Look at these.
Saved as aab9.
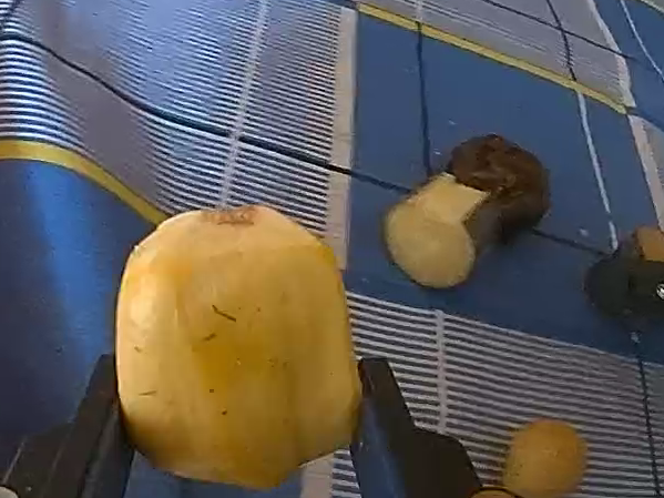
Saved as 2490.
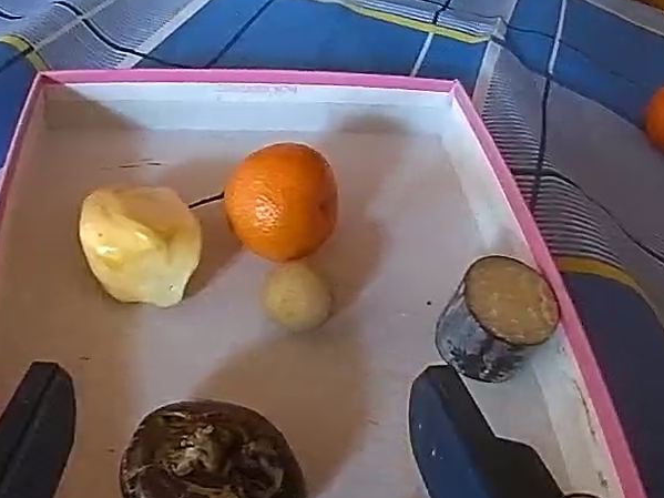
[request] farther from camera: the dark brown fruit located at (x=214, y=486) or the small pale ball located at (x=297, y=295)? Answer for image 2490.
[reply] small pale ball
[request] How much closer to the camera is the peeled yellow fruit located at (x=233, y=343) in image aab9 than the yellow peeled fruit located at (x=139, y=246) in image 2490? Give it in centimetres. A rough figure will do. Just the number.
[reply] 12
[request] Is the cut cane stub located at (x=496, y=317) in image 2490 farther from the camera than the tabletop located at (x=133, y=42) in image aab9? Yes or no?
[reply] no
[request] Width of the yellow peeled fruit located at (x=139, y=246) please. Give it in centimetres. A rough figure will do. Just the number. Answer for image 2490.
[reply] 4
